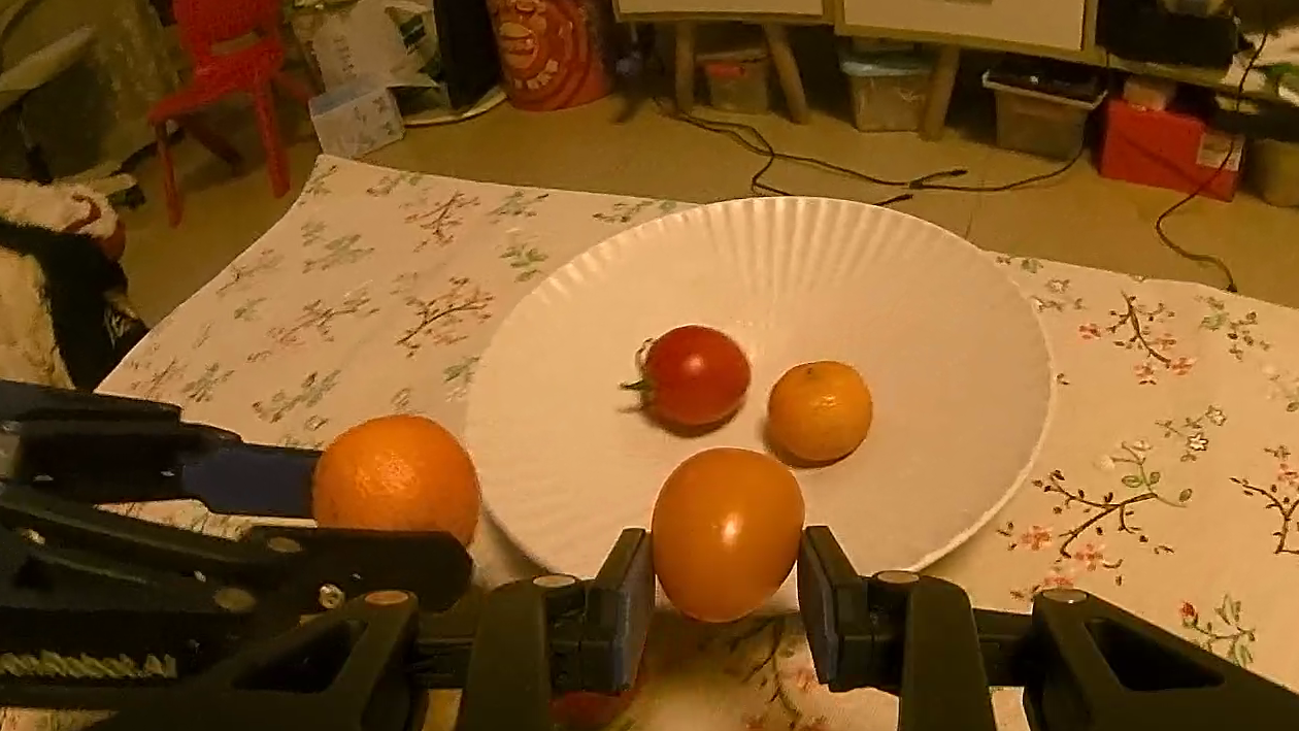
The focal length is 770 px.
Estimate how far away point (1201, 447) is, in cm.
25.8
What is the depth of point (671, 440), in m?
0.296
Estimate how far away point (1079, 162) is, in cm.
109.1
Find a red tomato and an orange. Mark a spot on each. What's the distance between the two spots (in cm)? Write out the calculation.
Red tomato: at (692, 372), depth ≈ 28.3 cm
Orange: at (389, 470), depth ≈ 16.4 cm
Difference in the image plane ≈ 6.9 cm
Depth difference = 28.3 - 16.4 = 11.9 cm
Distance = √(difference in the image plane² + depth difference²) = √(6.9² + 11.9²) = 13.8 cm
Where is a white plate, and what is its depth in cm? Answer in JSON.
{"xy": [887, 294], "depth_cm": 31.6}
